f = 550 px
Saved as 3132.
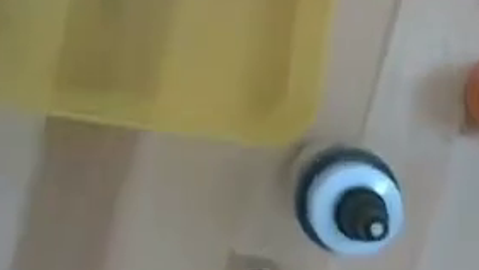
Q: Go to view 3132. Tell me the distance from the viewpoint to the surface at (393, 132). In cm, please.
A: 25.3 centimetres.
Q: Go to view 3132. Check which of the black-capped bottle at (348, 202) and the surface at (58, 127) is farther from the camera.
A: The surface at (58, 127).
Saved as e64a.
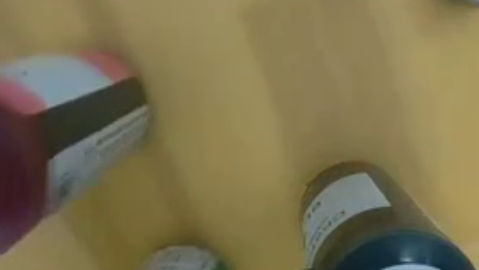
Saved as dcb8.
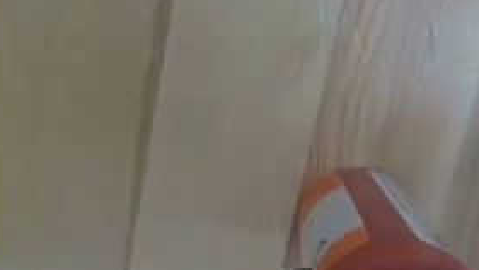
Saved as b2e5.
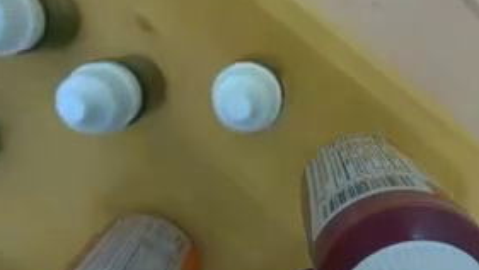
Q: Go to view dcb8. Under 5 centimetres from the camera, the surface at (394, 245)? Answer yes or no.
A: No.
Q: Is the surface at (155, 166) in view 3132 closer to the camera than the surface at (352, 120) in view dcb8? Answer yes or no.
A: No.
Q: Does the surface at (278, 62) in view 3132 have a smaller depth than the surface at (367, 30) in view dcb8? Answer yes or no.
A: No.
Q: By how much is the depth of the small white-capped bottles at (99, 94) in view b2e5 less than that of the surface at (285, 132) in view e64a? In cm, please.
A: 3.4 centimetres.
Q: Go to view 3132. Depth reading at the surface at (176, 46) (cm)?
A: 25.3 centimetres.
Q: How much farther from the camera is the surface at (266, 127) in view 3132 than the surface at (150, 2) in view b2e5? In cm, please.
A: 7.3 centimetres.
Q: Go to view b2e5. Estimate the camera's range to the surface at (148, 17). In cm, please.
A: 18.1 centimetres.
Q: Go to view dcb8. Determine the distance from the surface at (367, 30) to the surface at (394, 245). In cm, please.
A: 7.9 centimetres.
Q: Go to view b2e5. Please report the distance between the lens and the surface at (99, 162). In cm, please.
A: 19.2 centimetres.
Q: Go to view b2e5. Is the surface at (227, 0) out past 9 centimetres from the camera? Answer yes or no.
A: Yes.
